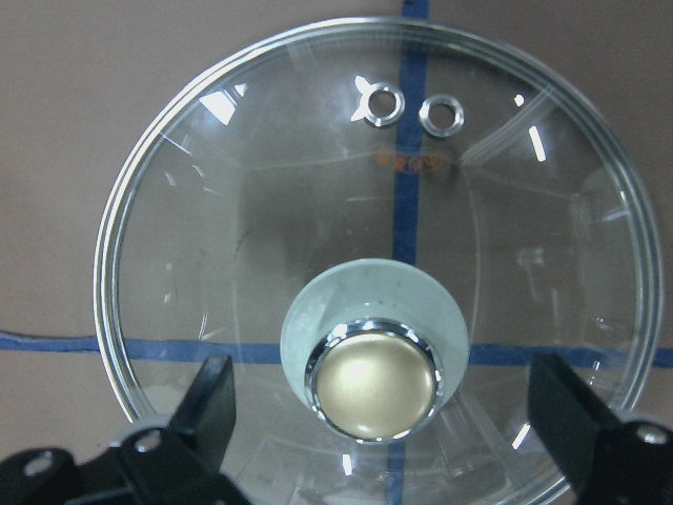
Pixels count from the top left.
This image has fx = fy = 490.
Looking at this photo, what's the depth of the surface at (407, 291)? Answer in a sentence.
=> The surface at (407, 291) sits 6.4 in from the camera.
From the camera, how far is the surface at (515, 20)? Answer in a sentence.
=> The surface at (515, 20) lies at roughly 7.2 in from the camera.
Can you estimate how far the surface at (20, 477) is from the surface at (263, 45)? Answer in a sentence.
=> In the real scene, the surface at (263, 45) and the surface at (20, 477) are separated by 6.2 in, point to point.
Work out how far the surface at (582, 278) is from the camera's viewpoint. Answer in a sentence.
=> In this image, the depth of the surface at (582, 278) is roughly 8.2 in.
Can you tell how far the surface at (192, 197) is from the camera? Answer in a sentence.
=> From the look of it, the surface at (192, 197) is 8.0 in from the camera.
